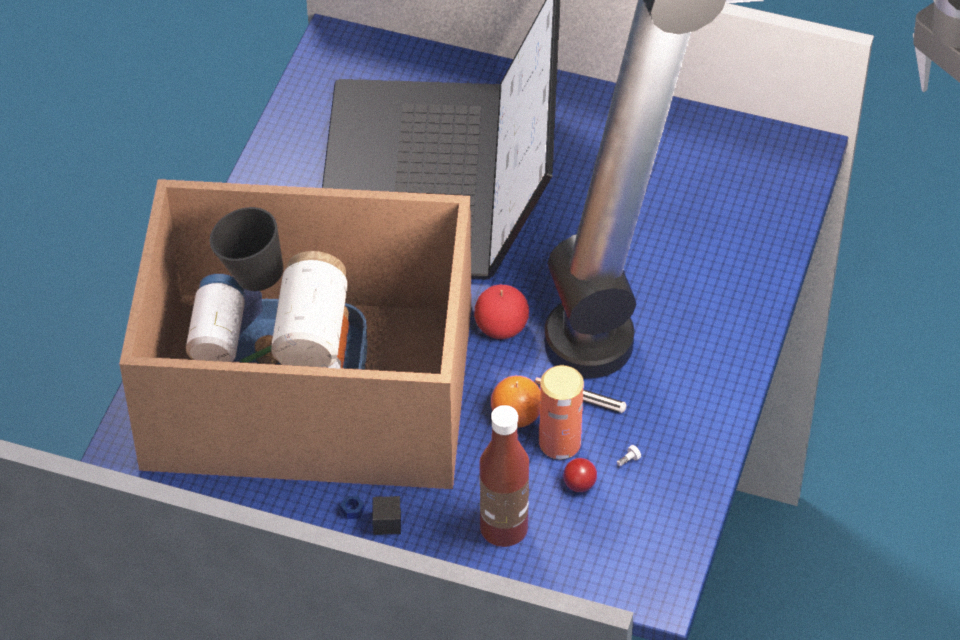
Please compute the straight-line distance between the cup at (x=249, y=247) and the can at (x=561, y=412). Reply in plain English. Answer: Close to 1.5 feet.
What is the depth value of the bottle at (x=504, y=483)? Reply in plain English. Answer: It's roughly 10.1 feet from the lens.
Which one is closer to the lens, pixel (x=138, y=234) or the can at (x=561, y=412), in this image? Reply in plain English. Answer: The can at (x=561, y=412) is closest.
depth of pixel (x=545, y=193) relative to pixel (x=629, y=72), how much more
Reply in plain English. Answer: I'd say 1.9 feet.
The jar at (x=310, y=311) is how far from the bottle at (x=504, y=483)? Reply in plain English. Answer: Best guess: 1.1 feet.
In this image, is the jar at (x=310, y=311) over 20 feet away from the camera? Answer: no
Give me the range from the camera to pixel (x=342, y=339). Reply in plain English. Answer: Looks like 10.9 feet.
